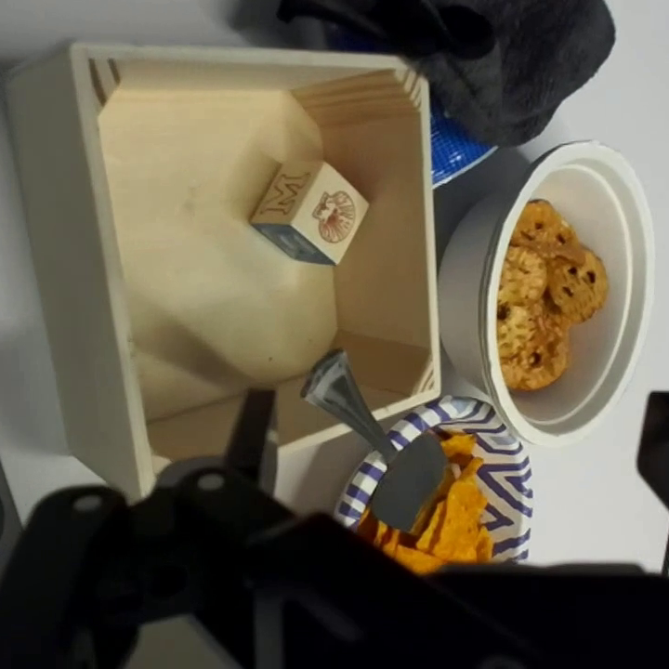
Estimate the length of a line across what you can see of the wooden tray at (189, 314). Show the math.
Real span ≈ 14.3 cm
Opposite edges: (38, 280), (431, 216)
Span in pixels = √((431 − 38)² + (280 − 216)²) = 398 px
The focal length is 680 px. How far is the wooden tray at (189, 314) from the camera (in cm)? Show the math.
Depth = focal length × real span / span in pixels = 680 × 14.3 / 398 = 24.4 cm
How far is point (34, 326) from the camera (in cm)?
23.3
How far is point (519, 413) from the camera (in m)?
0.321
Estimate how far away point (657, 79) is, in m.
0.474
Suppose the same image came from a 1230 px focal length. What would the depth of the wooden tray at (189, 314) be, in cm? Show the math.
Depth = focal length × real span / span in pixels = 1230 × 14.3 / 398 = 44.2 cm
